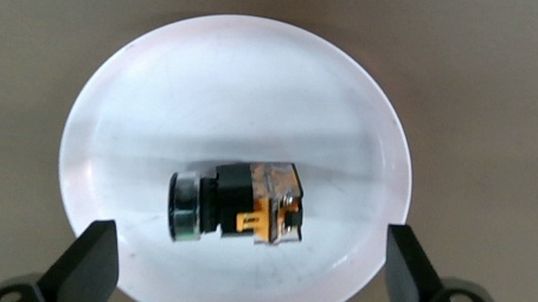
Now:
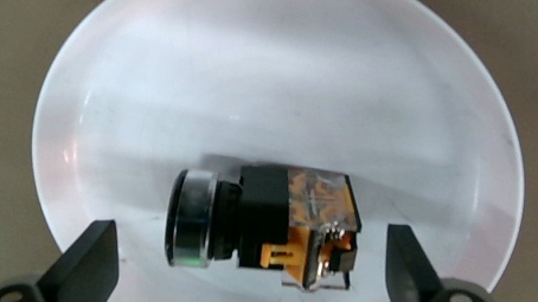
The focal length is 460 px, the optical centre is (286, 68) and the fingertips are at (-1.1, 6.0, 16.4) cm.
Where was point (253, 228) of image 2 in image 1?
[229, 204]
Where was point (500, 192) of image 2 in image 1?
[396, 158]
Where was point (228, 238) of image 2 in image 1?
[212, 214]
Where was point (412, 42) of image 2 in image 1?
[324, 64]
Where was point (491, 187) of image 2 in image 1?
[391, 156]
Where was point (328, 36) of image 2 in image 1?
[267, 66]
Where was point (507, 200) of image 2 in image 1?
[401, 163]
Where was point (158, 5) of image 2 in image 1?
[144, 58]
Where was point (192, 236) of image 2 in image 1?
[187, 217]
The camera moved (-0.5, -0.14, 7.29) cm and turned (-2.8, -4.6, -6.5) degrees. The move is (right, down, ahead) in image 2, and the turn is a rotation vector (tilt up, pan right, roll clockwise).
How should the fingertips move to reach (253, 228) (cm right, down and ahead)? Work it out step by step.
Match in image 1: (229, 204)
Lens distortion: small
Without the rotation = (229, 204) rotated by (2.8, 4.6, 6.5) degrees = (253, 174)
Shift in y = 174 - 228 = -54 px
Pixels from centre = 174 - 68 = 106 px
Depth = (focal length × move down - pixels from centre × move ahead) / shift = (460 × (-0.14) - 106 × 7.29) / (-54) = (-64.4 - 772.74) / (-54) = -837.14 / (-54) = 15.5 cm
Right of the camera = (x - centre x) × depth / focal length = (253 - 286) × 15.5 / 460 = -1.1 cm
Down from the camera = (y - centre y) × depth / focal length = (228 - 68) × 15.5 / 460 = 5.4 cm
From the fingertips = (right, down, depth) - fingertips = (-1.1, 5.4, 15.5) - (-1.1, 6.0, 16.4) = (0.0, -0.6, -0.9) cm
Between the fingers? yes
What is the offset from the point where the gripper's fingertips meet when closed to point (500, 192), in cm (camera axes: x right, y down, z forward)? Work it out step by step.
Match in image 1: (396, 158)
Lens distortion: small
Without the rotation = (396, 158) rotated by (2.8, 4.6, 6.5) degrees = (425, 151)
Shift in x = 425 - 500 = -75 px
Pixels from centre = 425 - 286 = 139 px
Depth = (focal length × move right - pixels from centre × move ahead) / shift = (460 × (-0.5) - 139 × 7.29) / (-75) = (-230 - 1013.31) / (-75) = -1243.31 / (-75) = 16.6 cm
Right of the camera = (x - centre x) × depth / focal length = (500 - 286) × 16.6 / 460 = 7.7 cm
Down from the camera = (y - centre y) × depth / focal length = (192 - 68) × 16.6 / 460 = 4.5 cm
From the fingertips = (right, down, depth) - fingertips = (7.7, 4.5, 16.6) - (-1.1, 6.0, 16.4) = (8.8, -1.5, 0.2) cm
Between the fingers? no
